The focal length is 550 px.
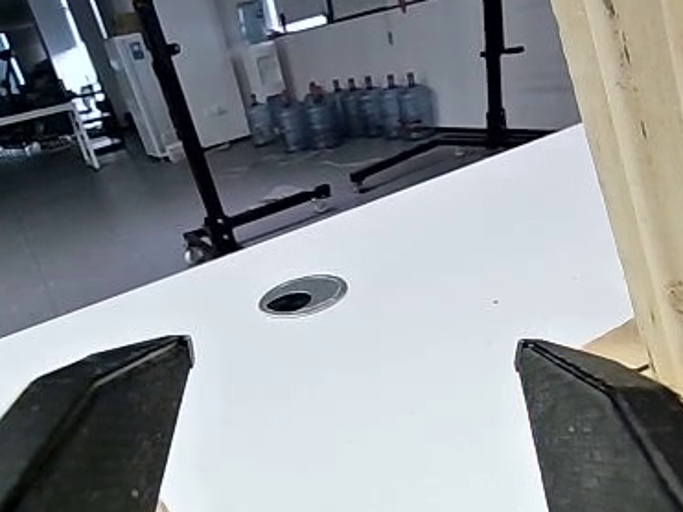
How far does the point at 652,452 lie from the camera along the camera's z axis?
0.188 ft

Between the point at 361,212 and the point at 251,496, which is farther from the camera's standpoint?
the point at 361,212

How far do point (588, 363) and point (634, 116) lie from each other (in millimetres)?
94

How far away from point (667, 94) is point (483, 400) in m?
0.14

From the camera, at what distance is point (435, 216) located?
454mm

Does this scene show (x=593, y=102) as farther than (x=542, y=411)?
Yes

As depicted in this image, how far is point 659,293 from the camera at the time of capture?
0.549 ft

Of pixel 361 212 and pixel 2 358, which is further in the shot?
pixel 361 212

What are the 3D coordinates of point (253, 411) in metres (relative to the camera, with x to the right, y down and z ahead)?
(-0.041, 0.073, 0.258)

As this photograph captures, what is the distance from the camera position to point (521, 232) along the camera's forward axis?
1.270 feet

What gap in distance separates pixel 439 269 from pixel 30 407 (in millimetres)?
309

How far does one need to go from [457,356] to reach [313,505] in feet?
0.34

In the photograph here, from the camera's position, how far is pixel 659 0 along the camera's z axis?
129 millimetres

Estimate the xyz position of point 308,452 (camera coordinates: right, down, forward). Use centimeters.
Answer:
(-1.4, 8.1, 22.4)

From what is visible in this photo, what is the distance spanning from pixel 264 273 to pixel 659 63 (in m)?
0.31

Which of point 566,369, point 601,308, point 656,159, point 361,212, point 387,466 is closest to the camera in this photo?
point 566,369

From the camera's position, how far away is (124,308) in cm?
40.5

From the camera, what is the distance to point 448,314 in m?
0.31

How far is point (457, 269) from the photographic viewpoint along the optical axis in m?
0.35

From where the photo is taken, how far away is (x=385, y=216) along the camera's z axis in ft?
1.57

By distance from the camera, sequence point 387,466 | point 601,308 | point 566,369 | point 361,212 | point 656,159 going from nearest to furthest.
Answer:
1. point 566,369
2. point 656,159
3. point 387,466
4. point 601,308
5. point 361,212

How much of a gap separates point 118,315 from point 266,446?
8.18 inches

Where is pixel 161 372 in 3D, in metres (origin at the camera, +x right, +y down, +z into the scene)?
(-0.028, 0.019, 0.088)
